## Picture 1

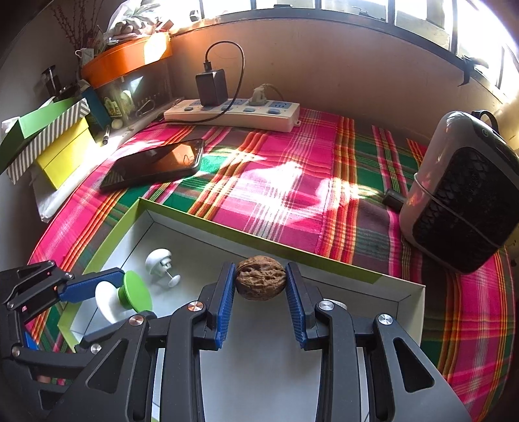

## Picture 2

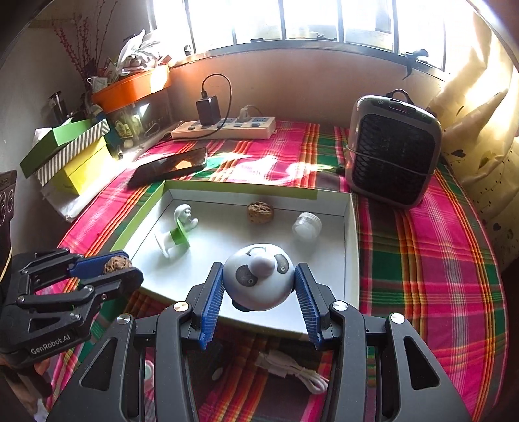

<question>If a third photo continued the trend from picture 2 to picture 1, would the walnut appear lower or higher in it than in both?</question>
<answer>Lower.</answer>
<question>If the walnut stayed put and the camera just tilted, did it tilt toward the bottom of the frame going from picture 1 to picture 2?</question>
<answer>Yes.</answer>
